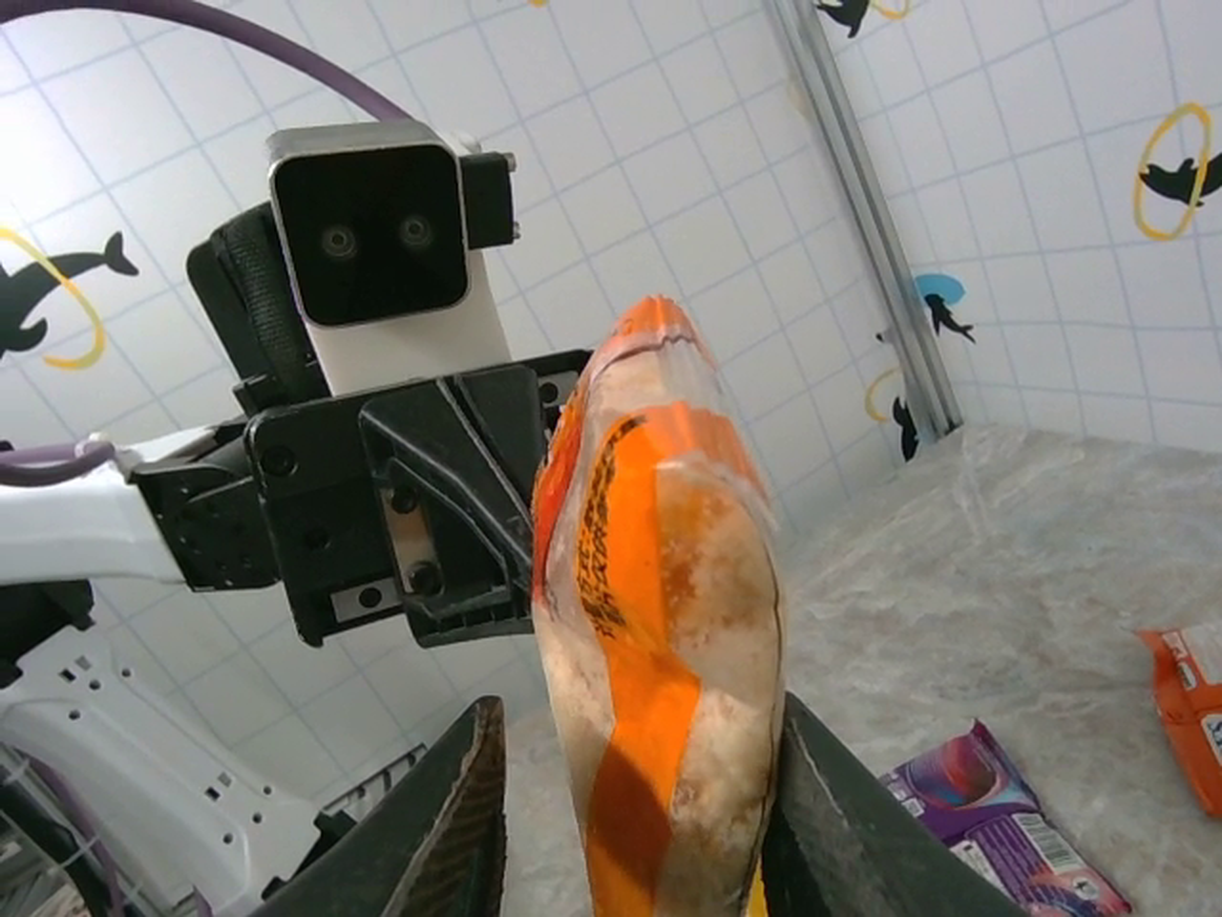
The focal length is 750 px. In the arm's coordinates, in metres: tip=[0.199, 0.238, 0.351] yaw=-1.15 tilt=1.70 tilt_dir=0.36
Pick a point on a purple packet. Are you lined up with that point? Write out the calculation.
Purple packet: at (1003, 824)
Going straight down, the gripper lands at: (634, 732)
Gap right in the picture: about 0.071 m
Gap up in the picture: about 0.243 m (as if seen from straight overhead; perspective puts the point's pixel below the landing spot)
Picture right, in the arm's axes = (cos(yaw), sin(yaw)) = (cos(-1.15), sin(-1.15)) = (0.408, -0.913)
Picture up, in the arm's axes = (-sin(yaw), cos(yaw)) = (0.913, 0.408)
Move = gap right * picture right + gap up * picture up = 0.071 * (0.408, -0.913) + 0.243 * (0.913, 0.408) = (0.251, 0.034) m
Target = tip + move = (0.199, 0.238) + (0.251, 0.034) = (0.450, 0.272) m
Distance to move = sqrt(0.251^2 + 0.034^2) = 0.253 m
Lined up (within 0.02 m)? 0.253 >= 0.02, so no
